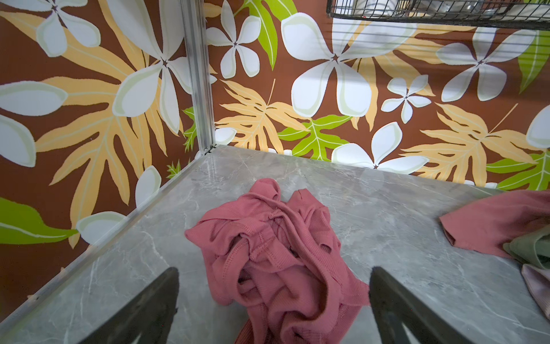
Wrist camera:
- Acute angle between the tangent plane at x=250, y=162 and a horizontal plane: 0°
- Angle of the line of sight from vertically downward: 58°
